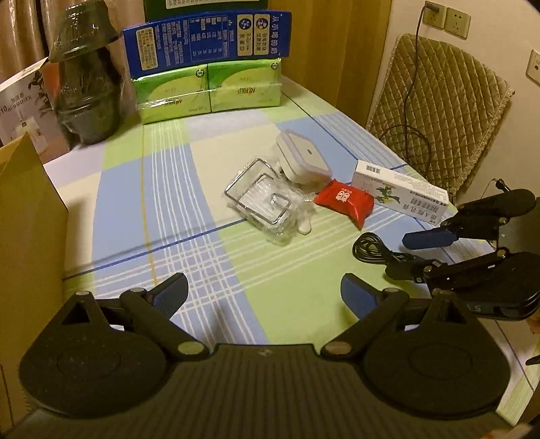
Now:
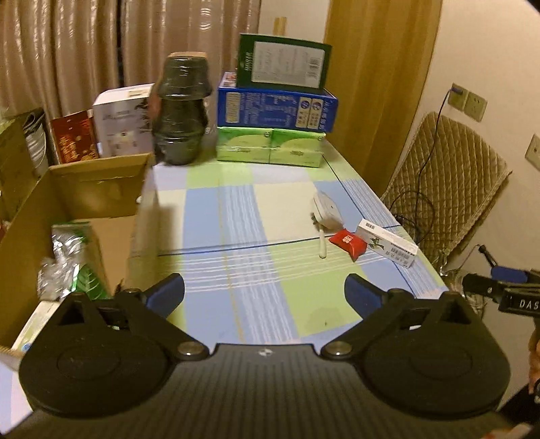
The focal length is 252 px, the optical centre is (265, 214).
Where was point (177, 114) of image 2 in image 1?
[77, 77]
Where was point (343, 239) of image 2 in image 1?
[337, 196]
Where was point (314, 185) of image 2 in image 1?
[278, 128]
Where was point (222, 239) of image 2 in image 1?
[146, 234]
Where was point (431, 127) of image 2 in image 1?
[409, 50]
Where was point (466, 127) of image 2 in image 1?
[452, 46]
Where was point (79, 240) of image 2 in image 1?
out of view
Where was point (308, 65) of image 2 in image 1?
out of view
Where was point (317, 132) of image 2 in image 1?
[269, 58]
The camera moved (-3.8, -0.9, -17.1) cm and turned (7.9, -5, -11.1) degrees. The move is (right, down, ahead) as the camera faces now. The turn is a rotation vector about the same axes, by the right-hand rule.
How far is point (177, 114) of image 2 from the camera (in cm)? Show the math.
Same point in image 1: (77, 77)
Lens distortion: too large to triangulate
Depth ≈ 49.9 cm
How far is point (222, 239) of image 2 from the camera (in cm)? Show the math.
Same point in image 1: (146, 234)
Lens distortion: too large to triangulate
Depth ≈ 42.9 cm
